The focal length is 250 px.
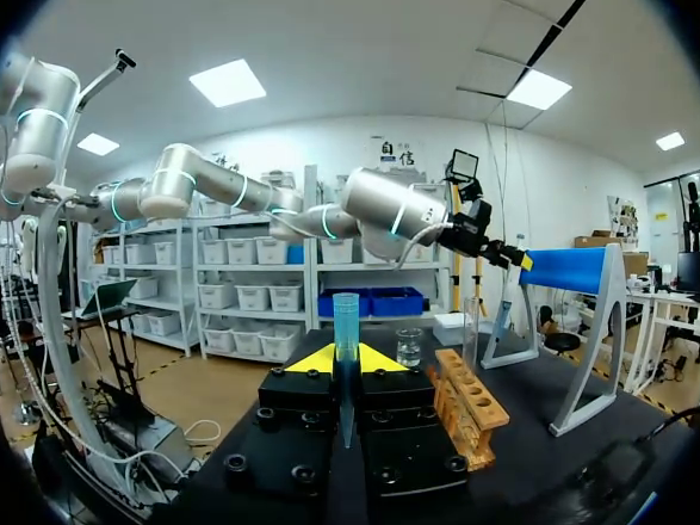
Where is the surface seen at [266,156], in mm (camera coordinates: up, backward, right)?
(1202, -2588, -955)

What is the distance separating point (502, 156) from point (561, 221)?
1176 mm

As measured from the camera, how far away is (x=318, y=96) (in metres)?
2.120

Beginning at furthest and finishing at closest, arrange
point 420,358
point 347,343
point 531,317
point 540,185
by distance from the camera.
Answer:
point 540,185, point 420,358, point 531,317, point 347,343

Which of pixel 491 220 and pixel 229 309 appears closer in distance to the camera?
pixel 229 309

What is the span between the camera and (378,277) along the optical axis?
2.556 meters

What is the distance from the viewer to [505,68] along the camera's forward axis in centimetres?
139.4

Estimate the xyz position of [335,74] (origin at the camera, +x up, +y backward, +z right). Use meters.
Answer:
(1.665, -1.780, -0.125)

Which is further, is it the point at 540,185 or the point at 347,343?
the point at 540,185

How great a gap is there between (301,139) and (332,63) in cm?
105.0

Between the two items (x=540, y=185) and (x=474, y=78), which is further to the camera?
(x=540, y=185)

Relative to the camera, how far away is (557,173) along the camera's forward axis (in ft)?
7.772

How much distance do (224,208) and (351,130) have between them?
1.578m

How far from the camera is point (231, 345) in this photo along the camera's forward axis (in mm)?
2106

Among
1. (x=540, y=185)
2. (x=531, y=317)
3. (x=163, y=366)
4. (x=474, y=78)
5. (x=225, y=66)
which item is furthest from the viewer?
(x=540, y=185)

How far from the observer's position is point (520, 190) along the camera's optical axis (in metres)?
2.424

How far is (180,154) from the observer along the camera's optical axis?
0.474m

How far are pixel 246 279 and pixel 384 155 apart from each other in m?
2.006

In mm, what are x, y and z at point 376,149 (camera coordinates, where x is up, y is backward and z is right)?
(1211, -2511, 284)

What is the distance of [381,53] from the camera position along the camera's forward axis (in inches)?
58.44

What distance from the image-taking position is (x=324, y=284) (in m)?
2.590

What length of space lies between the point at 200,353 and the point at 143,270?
4.997ft

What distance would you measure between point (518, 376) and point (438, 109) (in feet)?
9.075
